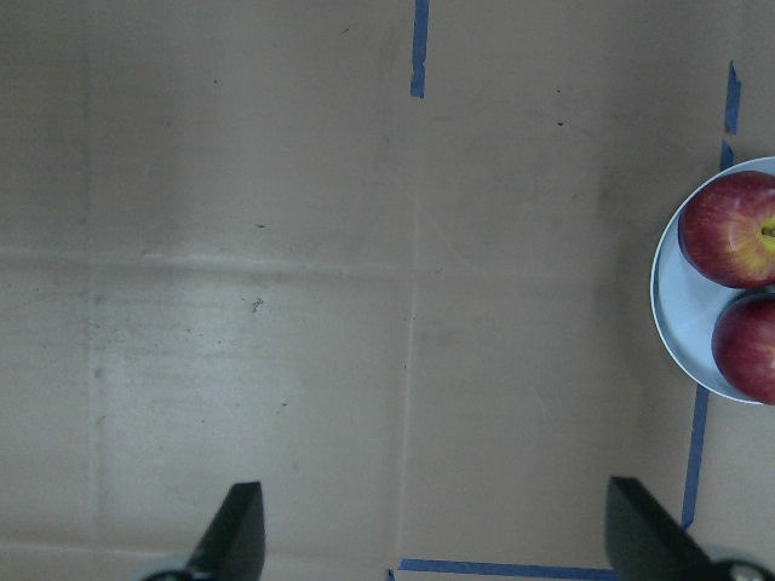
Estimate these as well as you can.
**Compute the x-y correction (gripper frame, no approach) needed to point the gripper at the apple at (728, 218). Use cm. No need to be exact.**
right: 20 / up: 8

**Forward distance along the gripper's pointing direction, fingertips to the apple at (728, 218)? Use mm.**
205

